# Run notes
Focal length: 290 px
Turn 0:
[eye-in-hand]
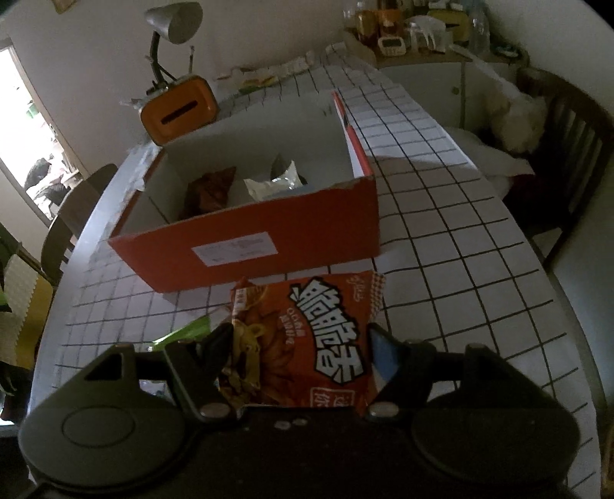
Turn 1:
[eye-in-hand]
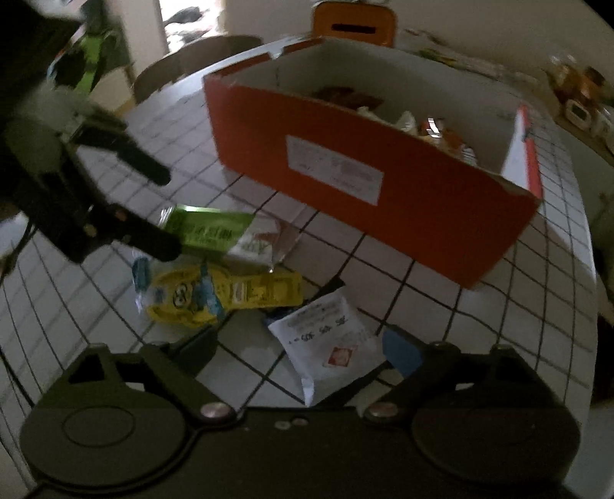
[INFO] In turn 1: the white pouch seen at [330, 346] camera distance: 7 inches.
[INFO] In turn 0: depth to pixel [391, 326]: 10 inches.
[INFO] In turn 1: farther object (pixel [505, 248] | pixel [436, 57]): Pixel [436, 57].
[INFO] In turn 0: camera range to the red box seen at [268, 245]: 11 inches.
